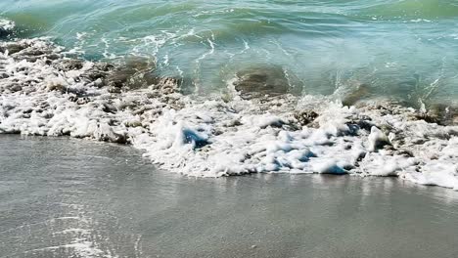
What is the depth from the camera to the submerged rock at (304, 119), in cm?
828.1
